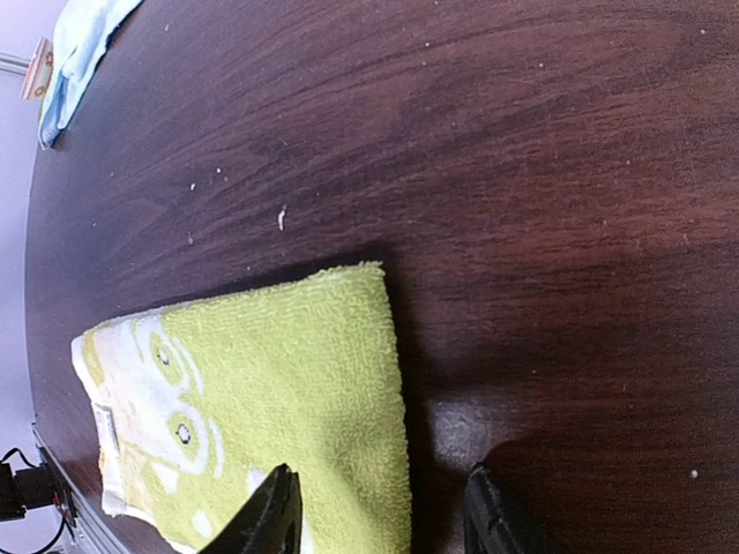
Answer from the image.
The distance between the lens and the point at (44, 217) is 40 centimeters.
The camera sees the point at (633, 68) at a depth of 7 centimeters.
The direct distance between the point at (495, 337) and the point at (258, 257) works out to 9 centimeters.
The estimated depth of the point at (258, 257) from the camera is 14 centimeters.
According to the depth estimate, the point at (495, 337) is 9 centimeters from the camera.
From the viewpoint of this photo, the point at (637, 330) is 7 centimeters away.
